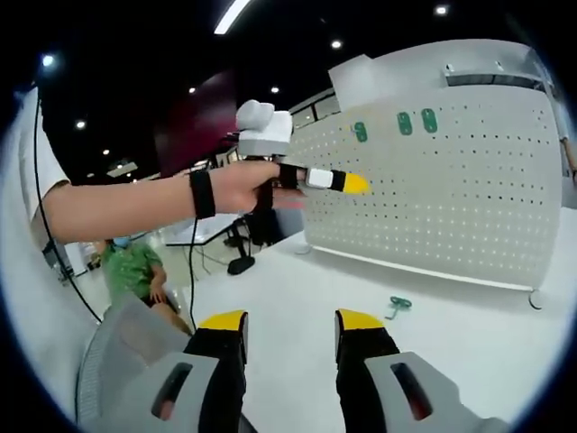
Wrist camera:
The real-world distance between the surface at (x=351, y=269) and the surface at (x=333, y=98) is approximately 3818 mm.
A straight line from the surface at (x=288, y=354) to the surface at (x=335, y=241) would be 348 mm long.
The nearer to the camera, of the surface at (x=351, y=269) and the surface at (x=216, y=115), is the surface at (x=351, y=269).
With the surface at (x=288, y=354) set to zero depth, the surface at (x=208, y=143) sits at 439 mm.
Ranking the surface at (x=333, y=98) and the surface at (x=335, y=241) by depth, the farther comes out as the surface at (x=333, y=98).
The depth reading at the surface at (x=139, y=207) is 171 mm.
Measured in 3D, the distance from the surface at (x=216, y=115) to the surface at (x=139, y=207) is 640 mm.
